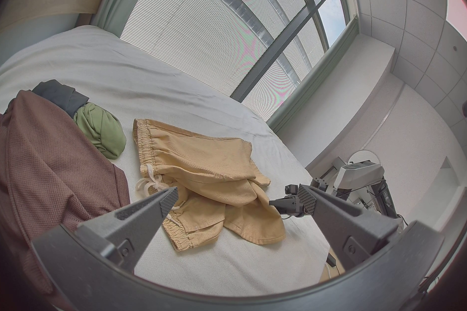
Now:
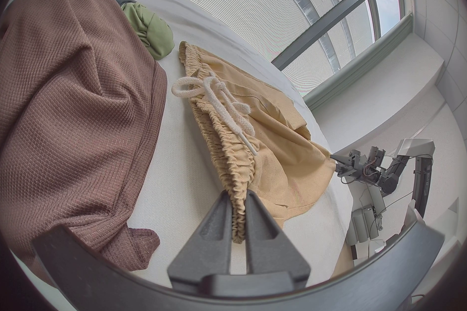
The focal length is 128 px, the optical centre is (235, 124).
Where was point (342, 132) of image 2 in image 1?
[311, 143]
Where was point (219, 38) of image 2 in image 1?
[170, 100]
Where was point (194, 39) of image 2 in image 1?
[146, 112]
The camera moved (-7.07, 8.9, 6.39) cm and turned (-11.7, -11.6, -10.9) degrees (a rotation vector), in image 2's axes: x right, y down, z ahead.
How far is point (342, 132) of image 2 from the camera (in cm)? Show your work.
Same point in image 1: (311, 143)
Lens distortion: too large to triangulate
Depth ≈ 154.0 cm
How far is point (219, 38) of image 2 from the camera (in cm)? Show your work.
Same point in image 1: (170, 100)
Lens distortion: too large to triangulate
Depth ≈ 43.5 cm
